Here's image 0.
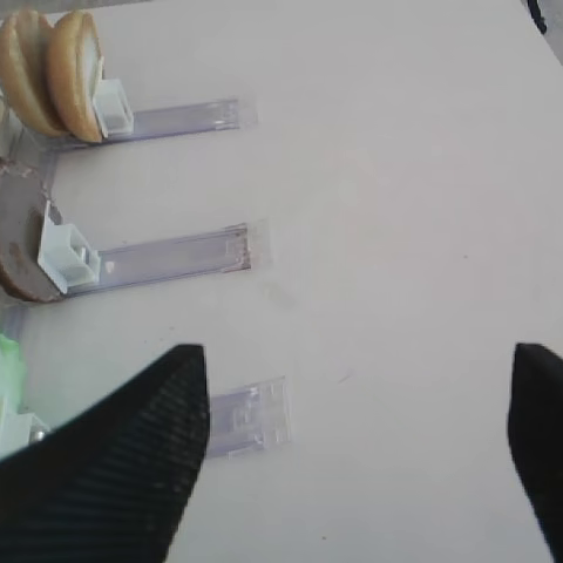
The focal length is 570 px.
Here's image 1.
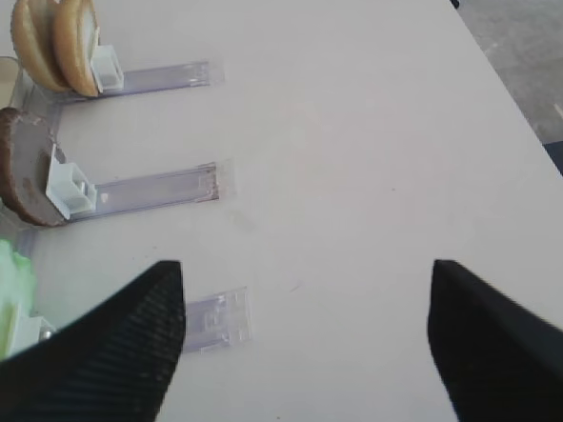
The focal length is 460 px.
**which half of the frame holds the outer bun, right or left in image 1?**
Left.

